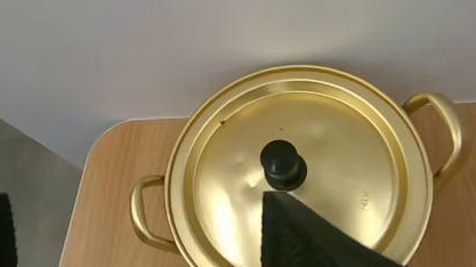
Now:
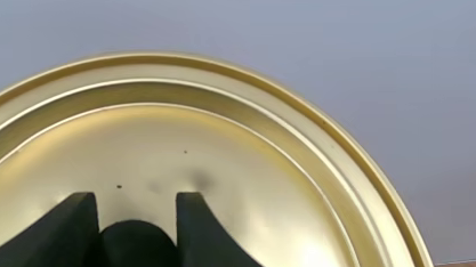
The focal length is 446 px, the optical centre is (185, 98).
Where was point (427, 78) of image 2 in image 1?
out of view
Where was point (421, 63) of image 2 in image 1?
out of view
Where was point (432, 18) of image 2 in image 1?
out of view
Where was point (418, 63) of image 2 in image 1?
out of view
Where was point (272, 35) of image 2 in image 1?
out of view
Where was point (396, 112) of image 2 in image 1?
out of view
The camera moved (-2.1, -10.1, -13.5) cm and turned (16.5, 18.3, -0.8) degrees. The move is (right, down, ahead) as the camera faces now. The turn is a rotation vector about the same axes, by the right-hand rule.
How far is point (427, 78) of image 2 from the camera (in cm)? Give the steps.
Same point in image 1: out of view, so can't triangulate
Estimated depth: about 29.0 cm
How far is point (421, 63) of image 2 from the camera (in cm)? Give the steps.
Same point in image 1: out of view, so can't triangulate
Estimated depth: about 28.0 cm
